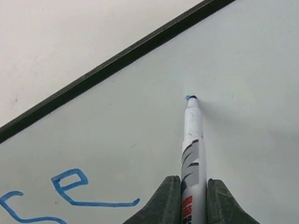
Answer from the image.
Question: Could you tell me how far apart the spot at (259, 172) and the white marker at (191, 145) really are?
Answer: 69 mm

Question: How far into the scene is the white marker at (191, 145), counting from the camera?
Answer: 150 mm

Question: Between the spot at (43, 204) and the spot at (62, 56), how far is it?
Answer: 342 mm

Question: Estimate depth: the spot at (277, 54).
Answer: 166 mm

Question: How far do you reckon the spot at (295, 88) is from the spot at (277, 54)?
Answer: 20 mm

